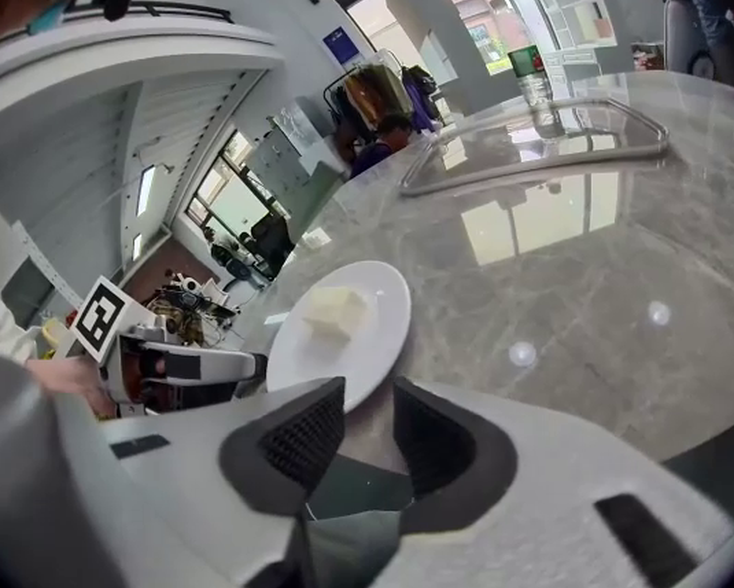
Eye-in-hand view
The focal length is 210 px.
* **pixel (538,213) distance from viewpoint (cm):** 13.4
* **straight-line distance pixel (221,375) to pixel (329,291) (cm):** 11.8
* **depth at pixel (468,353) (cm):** 11.2
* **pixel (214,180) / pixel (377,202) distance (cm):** 515.6
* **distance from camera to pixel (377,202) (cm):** 33.3
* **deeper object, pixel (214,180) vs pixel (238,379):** pixel (214,180)
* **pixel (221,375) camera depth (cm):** 14.8
